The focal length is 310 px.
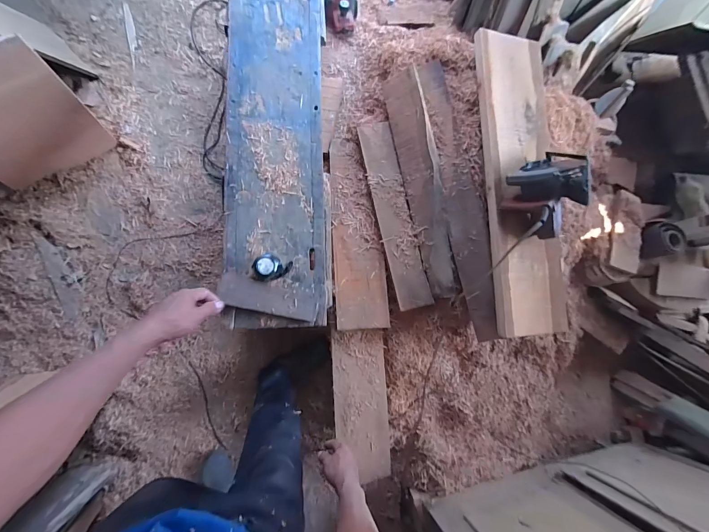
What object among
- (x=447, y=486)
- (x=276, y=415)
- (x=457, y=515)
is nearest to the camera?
(x=276, y=415)

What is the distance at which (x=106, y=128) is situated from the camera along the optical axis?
123.3cm

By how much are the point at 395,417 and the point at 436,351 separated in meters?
0.291

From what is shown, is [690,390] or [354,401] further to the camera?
[690,390]

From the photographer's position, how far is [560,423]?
1.318 meters

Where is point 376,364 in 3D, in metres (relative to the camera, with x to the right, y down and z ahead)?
(0.078, 0.344, 1.100)

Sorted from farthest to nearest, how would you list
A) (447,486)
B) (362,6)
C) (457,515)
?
(362,6) → (447,486) → (457,515)

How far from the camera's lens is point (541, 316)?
39.73 inches

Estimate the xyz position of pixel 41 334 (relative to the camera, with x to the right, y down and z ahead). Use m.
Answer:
(-1.165, 0.254, 1.176)

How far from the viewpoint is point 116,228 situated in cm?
124.8

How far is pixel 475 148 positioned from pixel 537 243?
1.251 feet

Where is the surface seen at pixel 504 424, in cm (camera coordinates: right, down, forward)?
(58.1, 61.2, 121.5)

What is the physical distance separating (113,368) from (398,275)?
2.710ft

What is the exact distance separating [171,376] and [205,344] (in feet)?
0.529

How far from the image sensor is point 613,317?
130.4 centimetres

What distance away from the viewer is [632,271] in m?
1.298

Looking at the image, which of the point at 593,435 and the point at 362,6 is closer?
the point at 593,435

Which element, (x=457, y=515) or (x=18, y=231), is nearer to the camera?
(x=457, y=515)

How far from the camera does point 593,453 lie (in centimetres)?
128.1

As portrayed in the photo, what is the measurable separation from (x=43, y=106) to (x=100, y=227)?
425 millimetres

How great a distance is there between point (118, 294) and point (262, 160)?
85.1 centimetres

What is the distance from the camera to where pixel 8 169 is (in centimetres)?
109.9

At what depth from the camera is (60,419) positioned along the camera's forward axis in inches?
13.45
